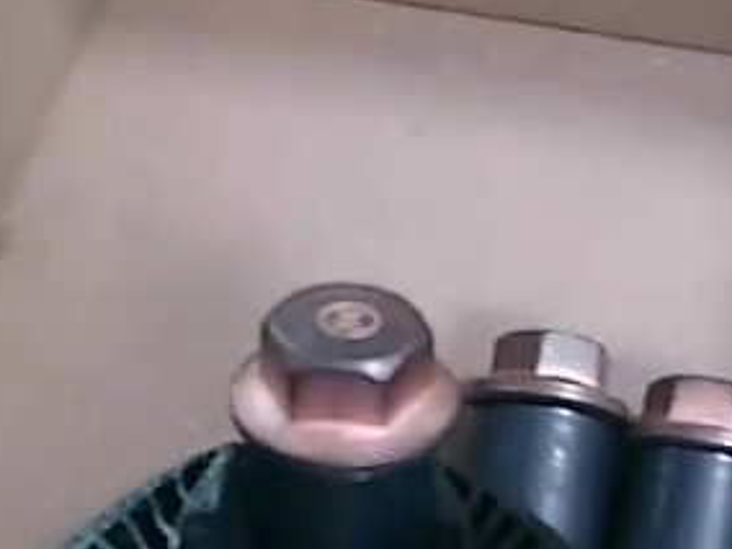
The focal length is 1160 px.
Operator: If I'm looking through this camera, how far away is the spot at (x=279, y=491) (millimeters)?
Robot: 114 mm
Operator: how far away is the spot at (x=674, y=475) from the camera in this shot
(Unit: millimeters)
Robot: 139 mm
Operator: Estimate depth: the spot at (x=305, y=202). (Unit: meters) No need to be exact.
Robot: 0.18 m
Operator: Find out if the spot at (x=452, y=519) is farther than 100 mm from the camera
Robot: yes
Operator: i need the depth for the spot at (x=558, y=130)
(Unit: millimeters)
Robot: 178 mm
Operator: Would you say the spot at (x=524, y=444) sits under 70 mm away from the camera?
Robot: no
